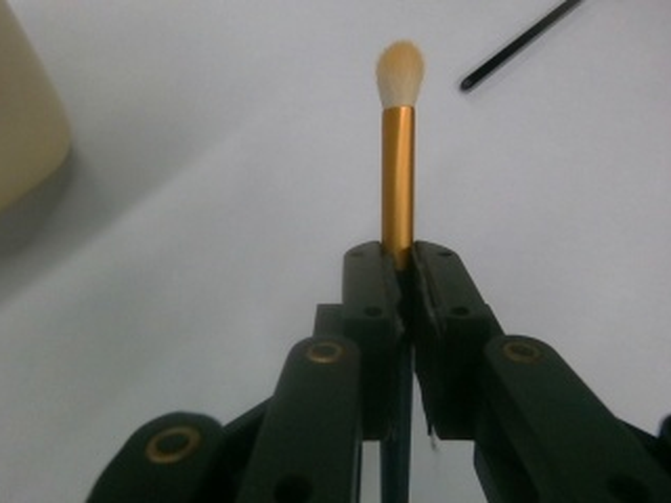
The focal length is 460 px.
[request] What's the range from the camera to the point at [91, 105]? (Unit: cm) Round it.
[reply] 17 cm
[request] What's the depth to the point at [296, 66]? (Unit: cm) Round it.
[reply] 20 cm
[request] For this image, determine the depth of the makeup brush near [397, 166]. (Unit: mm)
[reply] 89 mm
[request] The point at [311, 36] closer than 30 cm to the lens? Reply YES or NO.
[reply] YES
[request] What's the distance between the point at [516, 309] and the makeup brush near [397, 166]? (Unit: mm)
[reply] 123 mm
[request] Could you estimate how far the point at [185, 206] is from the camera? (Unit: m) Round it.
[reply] 0.17 m
